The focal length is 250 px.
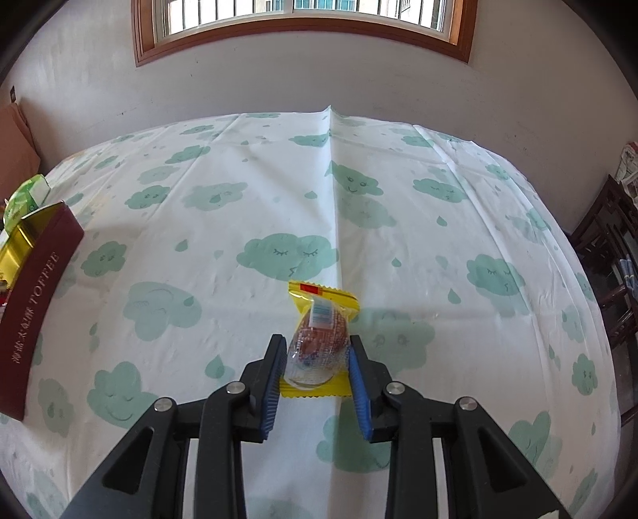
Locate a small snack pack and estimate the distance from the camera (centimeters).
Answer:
(317, 339), 10.5 centimeters

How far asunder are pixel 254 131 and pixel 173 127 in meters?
0.222

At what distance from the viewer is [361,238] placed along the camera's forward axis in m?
0.188

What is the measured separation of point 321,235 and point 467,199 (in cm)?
19.3

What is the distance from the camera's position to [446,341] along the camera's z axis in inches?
5.41

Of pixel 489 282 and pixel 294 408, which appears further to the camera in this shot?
pixel 489 282

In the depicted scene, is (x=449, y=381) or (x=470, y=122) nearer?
(x=449, y=381)

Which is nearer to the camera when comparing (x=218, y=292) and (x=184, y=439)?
(x=184, y=439)

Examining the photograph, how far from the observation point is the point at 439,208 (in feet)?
0.722

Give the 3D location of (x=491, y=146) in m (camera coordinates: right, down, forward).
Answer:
(0.900, -0.656, 0.873)

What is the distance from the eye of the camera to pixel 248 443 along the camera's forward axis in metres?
0.101

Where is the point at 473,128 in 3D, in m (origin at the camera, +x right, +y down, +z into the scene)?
(0.764, -0.706, 0.829)

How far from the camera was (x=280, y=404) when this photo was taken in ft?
0.375

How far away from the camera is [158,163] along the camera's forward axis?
0.891 feet

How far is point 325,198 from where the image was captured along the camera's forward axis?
213 millimetres

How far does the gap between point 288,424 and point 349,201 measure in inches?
7.30

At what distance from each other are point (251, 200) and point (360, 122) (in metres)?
0.284

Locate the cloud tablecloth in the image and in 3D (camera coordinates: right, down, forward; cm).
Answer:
(399, 248), at (6.7, -2.2, 18.3)

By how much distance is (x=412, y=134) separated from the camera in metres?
0.350
